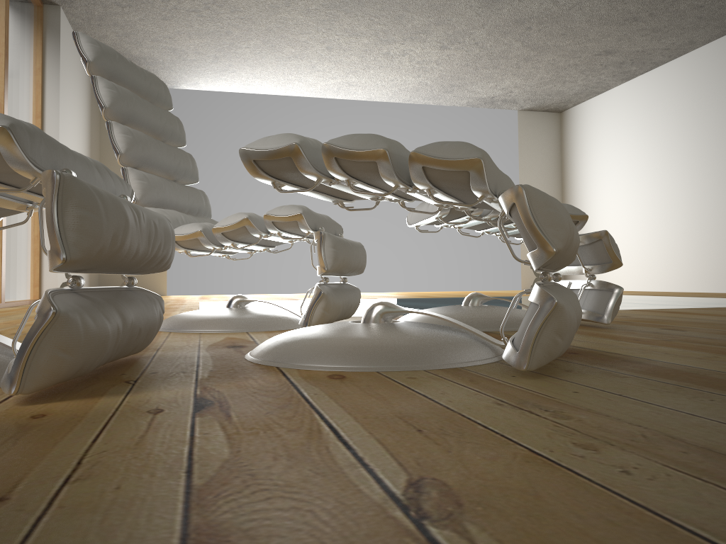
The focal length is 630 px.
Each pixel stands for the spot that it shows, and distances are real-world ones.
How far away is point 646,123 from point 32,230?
20.6 feet

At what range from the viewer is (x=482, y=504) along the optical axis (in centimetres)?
43

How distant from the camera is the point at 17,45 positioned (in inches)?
177

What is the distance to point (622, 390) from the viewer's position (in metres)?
0.86

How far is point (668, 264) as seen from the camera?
6.69 metres

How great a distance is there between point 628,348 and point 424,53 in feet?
17.9

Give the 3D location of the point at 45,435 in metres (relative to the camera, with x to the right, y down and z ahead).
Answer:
(-0.32, 0.18, 0.63)

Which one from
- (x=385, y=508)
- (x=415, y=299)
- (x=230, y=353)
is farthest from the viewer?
(x=415, y=299)

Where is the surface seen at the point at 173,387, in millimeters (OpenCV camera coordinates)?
(-279, 197, 924)

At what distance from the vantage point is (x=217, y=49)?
20.3 ft

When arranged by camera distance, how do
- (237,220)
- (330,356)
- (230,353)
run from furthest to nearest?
(237,220)
(230,353)
(330,356)

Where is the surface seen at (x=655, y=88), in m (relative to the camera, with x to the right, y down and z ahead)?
(3.21, -1.81, 6.89)

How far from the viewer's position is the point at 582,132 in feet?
27.0

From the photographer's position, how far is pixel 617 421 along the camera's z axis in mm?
675

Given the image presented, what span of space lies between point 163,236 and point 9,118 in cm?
39

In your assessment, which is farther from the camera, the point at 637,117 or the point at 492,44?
the point at 637,117

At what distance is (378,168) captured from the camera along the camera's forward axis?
108 cm

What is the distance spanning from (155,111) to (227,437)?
1.89 meters

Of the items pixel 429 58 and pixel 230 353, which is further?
pixel 429 58

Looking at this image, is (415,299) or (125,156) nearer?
(125,156)

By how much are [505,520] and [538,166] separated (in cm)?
862

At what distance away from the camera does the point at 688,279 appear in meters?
6.42

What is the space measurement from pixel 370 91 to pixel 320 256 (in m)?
6.11
